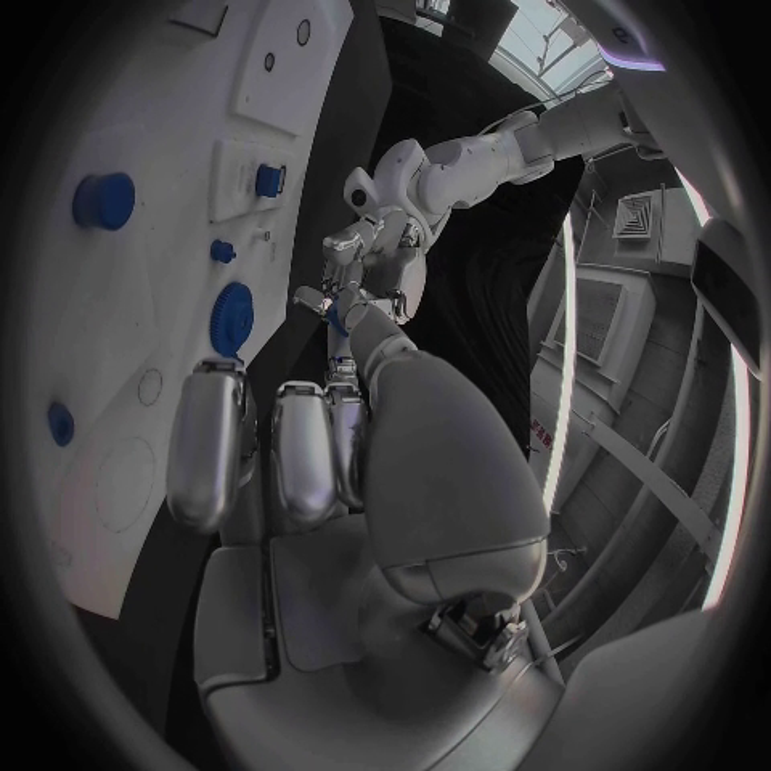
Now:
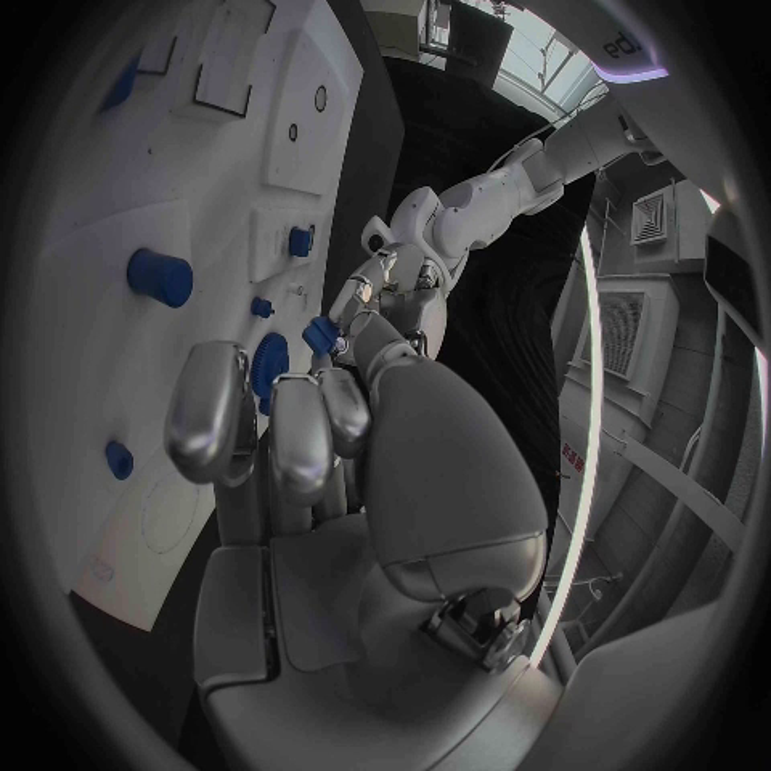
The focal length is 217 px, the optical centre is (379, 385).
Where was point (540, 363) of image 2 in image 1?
[515, 339]
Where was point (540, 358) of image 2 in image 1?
[515, 334]
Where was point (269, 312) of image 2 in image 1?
[230, 256]
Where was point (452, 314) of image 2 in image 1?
[429, 280]
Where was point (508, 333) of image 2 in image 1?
[484, 305]
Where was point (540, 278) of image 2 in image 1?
[520, 256]
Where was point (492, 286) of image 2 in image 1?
[471, 257]
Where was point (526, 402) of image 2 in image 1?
[498, 375]
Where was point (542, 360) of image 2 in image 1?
[516, 336]
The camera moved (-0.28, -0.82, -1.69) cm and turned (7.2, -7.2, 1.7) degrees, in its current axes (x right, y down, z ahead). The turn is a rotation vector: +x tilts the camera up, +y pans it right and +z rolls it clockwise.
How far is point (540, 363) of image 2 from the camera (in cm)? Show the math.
Same point in image 1: (515, 339)
Lens distortion: too large to triangulate
Depth ≈ 113.8 cm
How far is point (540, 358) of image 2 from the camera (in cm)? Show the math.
Same point in image 1: (515, 334)
Lens distortion: too large to triangulate
Depth ≈ 115.2 cm
